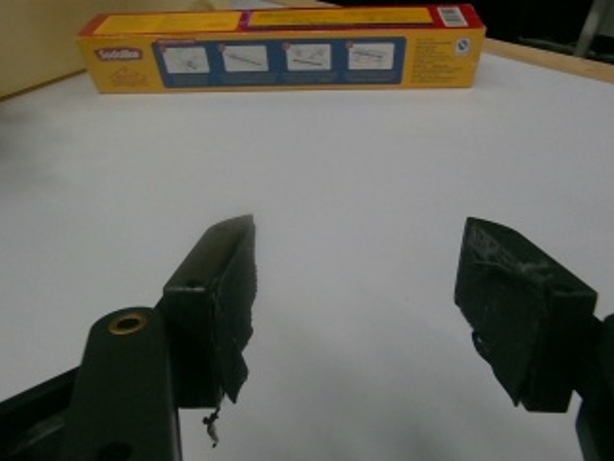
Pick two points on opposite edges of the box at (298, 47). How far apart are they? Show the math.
True size ≈ 33.3 cm
Opposite edges: (81, 51), (480, 45)
Size in the image = sqrt((480 - 81)^2 + (51 - 45)^2) = 399 px
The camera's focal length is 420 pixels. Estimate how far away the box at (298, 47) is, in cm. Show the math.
Depth = focal length * true size / size in the image = 420 * 33.3 / 399 = 35.1 cm
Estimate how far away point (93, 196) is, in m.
0.276
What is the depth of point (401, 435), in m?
0.164
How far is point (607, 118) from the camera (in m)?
0.326
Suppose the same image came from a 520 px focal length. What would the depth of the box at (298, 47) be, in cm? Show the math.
Depth = focal length * true size / size in the image = 520 * 33.3 / 399 = 43.4 cm
